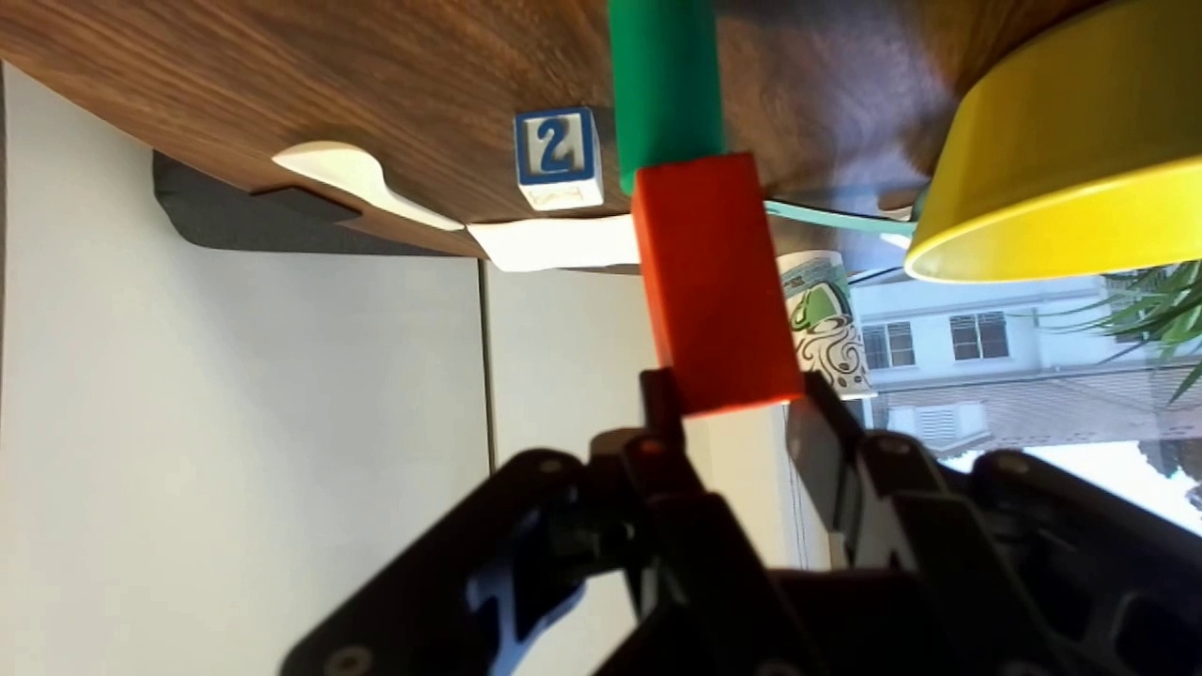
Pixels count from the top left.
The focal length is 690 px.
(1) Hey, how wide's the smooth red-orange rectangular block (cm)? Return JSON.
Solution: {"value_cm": 3.1}
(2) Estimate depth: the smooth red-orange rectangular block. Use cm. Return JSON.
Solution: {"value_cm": 15.9}
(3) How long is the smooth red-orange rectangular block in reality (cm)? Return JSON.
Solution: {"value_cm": 5.9}
